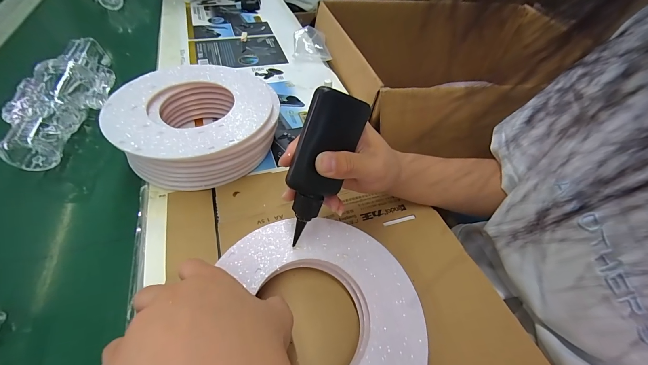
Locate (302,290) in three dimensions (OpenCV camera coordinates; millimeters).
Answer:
(-21, 107, 273)

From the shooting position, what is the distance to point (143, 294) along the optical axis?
0.679 ft

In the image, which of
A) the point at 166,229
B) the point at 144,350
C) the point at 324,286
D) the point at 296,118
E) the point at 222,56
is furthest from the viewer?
the point at 222,56

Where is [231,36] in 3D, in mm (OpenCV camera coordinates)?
(-222, -349, 659)

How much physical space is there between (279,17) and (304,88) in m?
0.349

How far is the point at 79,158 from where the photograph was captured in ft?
1.321

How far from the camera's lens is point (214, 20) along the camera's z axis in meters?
0.716

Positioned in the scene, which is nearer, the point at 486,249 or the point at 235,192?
the point at 235,192

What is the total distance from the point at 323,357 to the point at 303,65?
1.740 feet

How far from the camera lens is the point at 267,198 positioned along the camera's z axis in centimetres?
34.8

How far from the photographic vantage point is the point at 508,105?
1.559ft

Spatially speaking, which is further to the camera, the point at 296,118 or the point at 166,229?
the point at 296,118

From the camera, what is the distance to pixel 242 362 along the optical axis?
131 mm

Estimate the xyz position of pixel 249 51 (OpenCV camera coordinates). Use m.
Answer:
(-0.166, -0.291, 0.611)

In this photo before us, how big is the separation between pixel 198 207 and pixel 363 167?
214mm

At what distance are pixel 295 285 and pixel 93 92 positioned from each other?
0.419 m

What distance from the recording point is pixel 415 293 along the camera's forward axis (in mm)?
254

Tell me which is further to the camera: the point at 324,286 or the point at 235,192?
the point at 235,192

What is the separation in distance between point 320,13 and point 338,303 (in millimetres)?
662

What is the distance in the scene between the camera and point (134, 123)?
1.015 feet

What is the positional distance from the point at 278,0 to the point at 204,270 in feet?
2.954

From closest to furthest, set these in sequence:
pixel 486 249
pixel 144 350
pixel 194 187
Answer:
pixel 144 350
pixel 194 187
pixel 486 249

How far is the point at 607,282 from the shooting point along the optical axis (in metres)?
0.226
